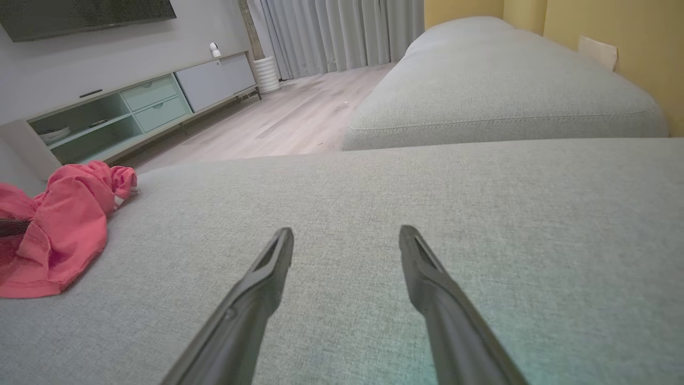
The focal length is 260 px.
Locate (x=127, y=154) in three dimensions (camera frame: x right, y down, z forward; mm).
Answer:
(-1727, -480, 2067)

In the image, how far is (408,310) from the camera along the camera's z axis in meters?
0.13

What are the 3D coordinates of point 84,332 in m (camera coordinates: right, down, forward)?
(-0.178, 0.082, 0.173)

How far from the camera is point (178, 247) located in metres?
0.23

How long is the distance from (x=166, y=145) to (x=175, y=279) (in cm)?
241.6

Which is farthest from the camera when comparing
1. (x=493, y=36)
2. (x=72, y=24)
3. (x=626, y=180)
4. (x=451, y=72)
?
(x=72, y=24)

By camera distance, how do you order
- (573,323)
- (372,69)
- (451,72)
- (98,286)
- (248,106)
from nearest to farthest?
(573,323) < (98,286) < (451,72) < (248,106) < (372,69)

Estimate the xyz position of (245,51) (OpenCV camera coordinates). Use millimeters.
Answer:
(-997, -1670, 2660)

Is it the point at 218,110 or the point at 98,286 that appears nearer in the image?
the point at 98,286

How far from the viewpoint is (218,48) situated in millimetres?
2831

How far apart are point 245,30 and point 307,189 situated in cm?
357.5

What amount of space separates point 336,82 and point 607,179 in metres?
3.10

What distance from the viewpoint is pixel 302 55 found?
359.5cm

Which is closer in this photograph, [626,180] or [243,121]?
[626,180]

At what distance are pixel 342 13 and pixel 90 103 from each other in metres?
2.81

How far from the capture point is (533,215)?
168 millimetres

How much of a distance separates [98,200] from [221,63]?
2636 mm

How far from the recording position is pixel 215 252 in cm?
20.8

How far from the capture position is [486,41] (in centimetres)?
86.8

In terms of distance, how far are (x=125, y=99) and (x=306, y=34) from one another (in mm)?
2531

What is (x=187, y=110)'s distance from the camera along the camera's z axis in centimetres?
213.1

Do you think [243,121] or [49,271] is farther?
[243,121]

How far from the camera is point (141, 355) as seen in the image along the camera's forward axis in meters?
0.15
